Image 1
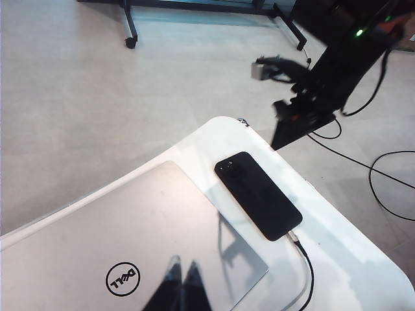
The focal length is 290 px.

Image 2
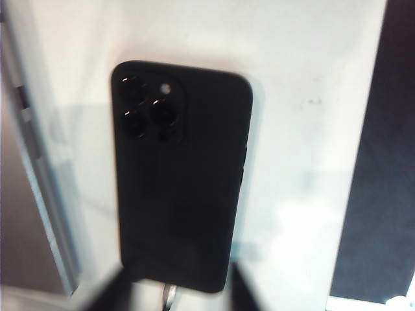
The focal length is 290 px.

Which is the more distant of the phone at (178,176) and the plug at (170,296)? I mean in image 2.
the plug
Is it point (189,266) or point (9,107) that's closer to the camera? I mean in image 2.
point (9,107)
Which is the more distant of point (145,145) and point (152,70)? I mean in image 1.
point (152,70)
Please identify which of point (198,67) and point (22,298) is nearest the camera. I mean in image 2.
point (198,67)
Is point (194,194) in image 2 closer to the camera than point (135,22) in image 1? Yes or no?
yes
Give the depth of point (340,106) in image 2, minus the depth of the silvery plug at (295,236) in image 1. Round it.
-32 cm
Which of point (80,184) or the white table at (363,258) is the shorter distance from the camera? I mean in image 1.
the white table at (363,258)
